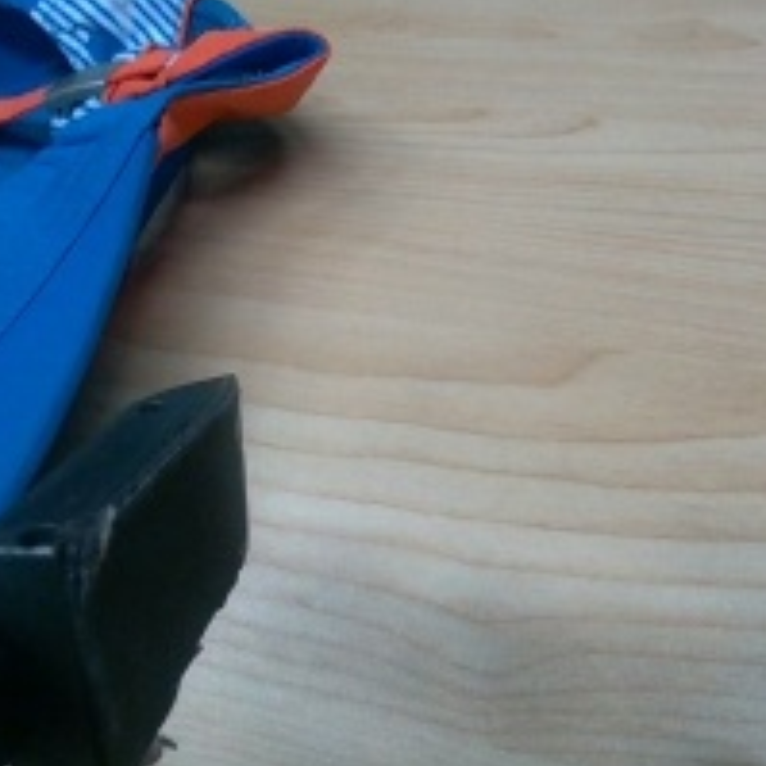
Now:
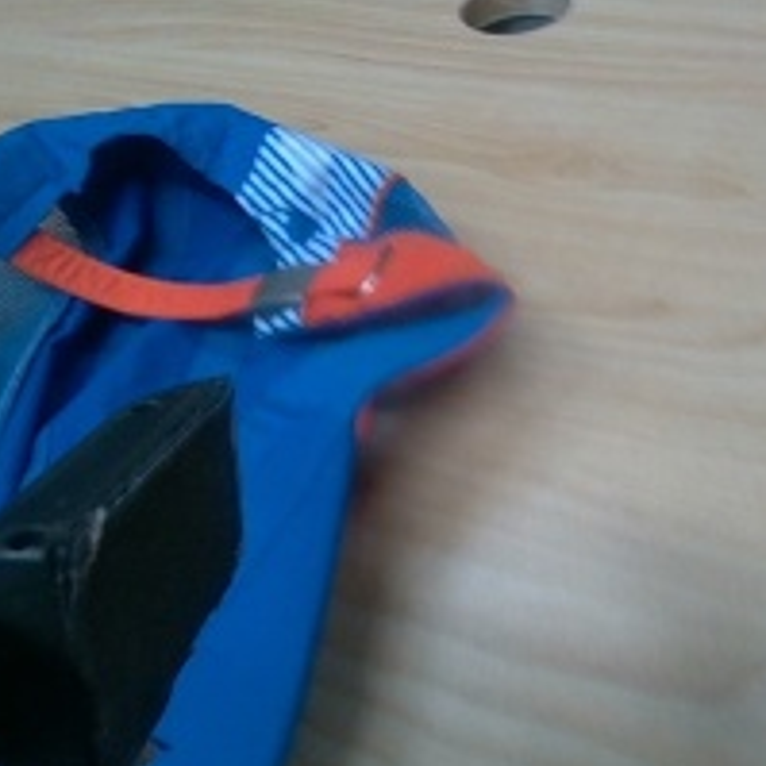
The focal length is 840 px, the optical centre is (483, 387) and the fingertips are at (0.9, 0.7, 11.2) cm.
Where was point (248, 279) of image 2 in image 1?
[42, 87]
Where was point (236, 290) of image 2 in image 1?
[28, 98]
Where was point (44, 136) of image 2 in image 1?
out of view
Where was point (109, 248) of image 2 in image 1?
out of view
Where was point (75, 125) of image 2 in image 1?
out of view
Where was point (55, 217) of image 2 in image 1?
out of view
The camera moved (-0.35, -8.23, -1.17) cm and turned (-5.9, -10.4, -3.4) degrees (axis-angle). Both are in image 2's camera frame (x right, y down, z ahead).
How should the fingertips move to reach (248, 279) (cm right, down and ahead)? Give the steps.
Match in image 1: (42, 87)
Lens distortion: small
With the camera's turn undone = (42, 87) rotated by (5.9, 10.4, 3.4) degrees = (227, -9)
Disparity in y = -9 - 279 = -288 px
Pixels from centre = -9 - 387 = -396 px
Depth = (focal length * move down - pixels from centre * move ahead) / disparity = (840 * (-8.23) - (-396) * (-1.17)) / (-288) = (-6913.2 - 463.32) / (-288) = -7376.52 / (-288) = 25.6 cm
Right of the camera = (x - centre x) * depth / focal length = (248 - 483) * 25.6 / 840 = -7.2 cm
Down from the camera = (y - centre y) * depth / focal length = (279 - 387) * 25.6 / 840 = -3.3 cm
Offset = (right, down, depth) - fingertips = (-7.2, -3.3, 25.6) - (0.9, 0.7, 11.2) = (-8.1, -4.0, 14.4) cm
Between the fingers? no
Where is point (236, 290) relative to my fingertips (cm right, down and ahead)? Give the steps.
Match in image 1: (28, 98)
Lens distortion: small
With the camera's turn undone = (28, 98) rotated by (5.9, 10.4, 3.4) degrees = (214, 2)
Disparity in y = 2 - 290 = -288 px
Pixels from centre = 2 - 387 = -385 px
Depth = (focal length * move down - pixels from centre * move ahead) / disparity = (840 * (-8.23) - (-385) * (-1.17)) / (-288) = (-6913.2 - 450.45) / (-288) = -7363.65 / (-288) = 25.6 cm
Right of the camera = (x - centre x) * depth / focal length = (236 - 483) * 25.6 / 840 = -7.5 cm
Down from the camera = (y - centre y) * depth / focal length = (290 - 387) * 25.6 / 840 = -3.0 cm
Offset = (right, down, depth) - fingertips = (-7.5, -3.0, 25.6) - (0.9, 0.7, 11.2) = (-8.4, -3.7, 14.4) cm
Between the fingers? no
